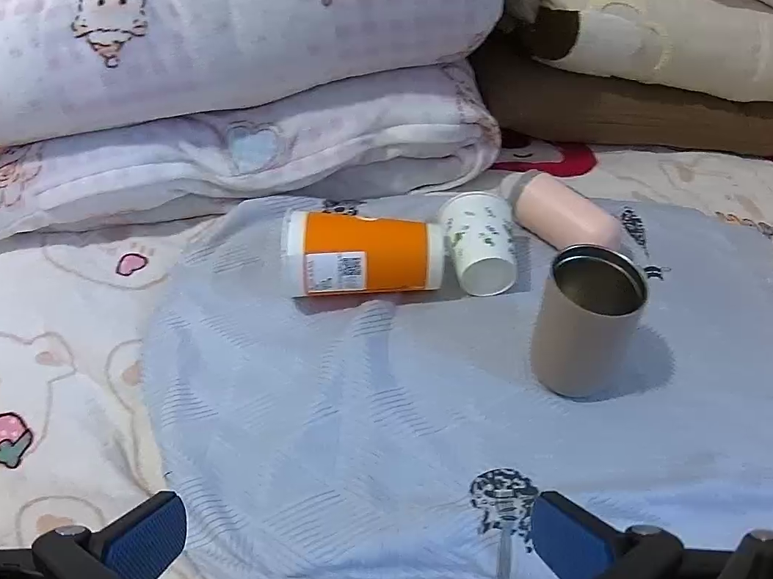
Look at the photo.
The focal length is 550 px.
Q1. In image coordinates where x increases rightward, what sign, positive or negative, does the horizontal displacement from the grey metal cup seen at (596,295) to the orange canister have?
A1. negative

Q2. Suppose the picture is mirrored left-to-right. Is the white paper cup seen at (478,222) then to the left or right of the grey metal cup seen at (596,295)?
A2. right

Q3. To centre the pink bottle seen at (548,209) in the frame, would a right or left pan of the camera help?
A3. right

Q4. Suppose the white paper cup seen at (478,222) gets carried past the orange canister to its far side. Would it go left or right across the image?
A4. left

